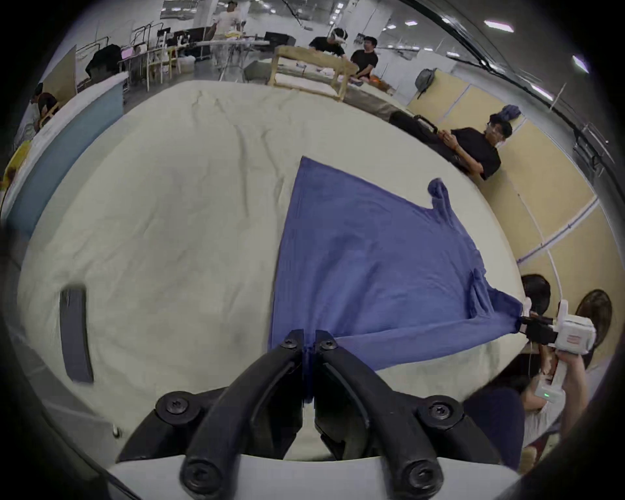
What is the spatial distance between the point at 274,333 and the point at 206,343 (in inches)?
3.20

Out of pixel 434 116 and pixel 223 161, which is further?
pixel 434 116

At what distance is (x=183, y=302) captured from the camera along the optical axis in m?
0.182

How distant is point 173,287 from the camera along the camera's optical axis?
0.185m

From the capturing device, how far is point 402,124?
1093 mm

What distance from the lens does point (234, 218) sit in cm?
25.3

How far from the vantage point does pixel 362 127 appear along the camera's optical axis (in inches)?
23.46

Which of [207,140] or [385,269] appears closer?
[385,269]

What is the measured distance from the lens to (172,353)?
0.152 meters

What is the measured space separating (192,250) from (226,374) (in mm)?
161

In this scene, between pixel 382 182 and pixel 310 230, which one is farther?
pixel 382 182

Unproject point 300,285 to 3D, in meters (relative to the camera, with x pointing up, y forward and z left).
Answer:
(-0.042, 0.223, 0.015)

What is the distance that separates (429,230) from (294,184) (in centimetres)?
32.0

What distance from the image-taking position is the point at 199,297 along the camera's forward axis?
0.192 meters

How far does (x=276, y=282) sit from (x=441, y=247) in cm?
37.2

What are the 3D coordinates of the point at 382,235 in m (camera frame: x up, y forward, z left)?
(0.027, 0.308, -0.122)

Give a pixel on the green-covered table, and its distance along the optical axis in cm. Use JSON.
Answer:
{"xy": [170, 209], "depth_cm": 22.5}

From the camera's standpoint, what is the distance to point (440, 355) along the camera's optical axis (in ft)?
0.780

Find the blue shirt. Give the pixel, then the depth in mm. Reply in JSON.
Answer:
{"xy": [365, 271], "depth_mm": 256}
